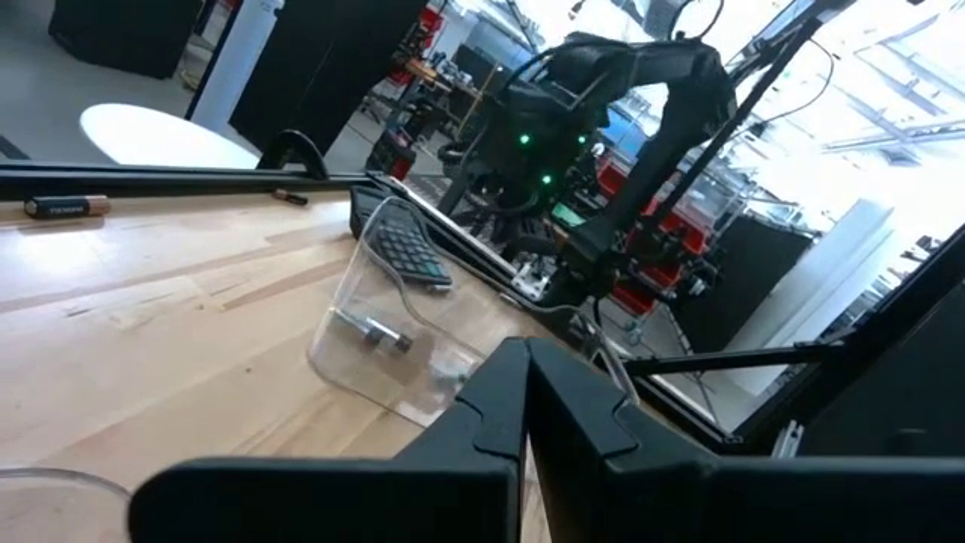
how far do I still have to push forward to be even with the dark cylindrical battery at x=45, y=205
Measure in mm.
227
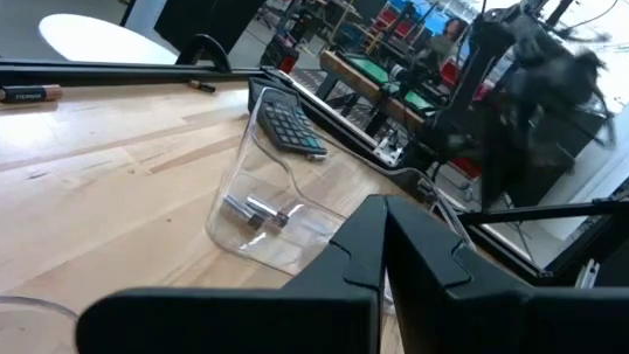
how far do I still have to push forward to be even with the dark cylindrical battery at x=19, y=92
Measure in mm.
231
